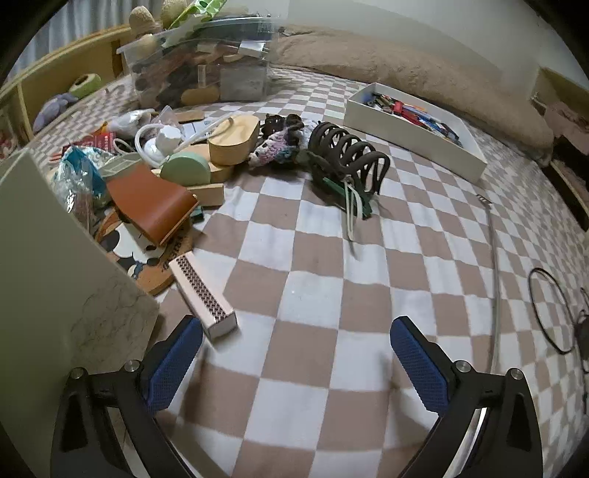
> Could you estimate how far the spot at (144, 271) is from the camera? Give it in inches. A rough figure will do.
~5 inches
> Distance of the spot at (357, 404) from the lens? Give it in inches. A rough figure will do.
~4 inches
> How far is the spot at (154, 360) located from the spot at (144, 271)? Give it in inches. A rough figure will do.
~4 inches
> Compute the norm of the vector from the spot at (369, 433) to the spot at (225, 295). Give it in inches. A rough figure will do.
~5 inches
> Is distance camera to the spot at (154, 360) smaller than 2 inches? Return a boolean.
false
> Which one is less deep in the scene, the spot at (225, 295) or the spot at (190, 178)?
the spot at (225, 295)
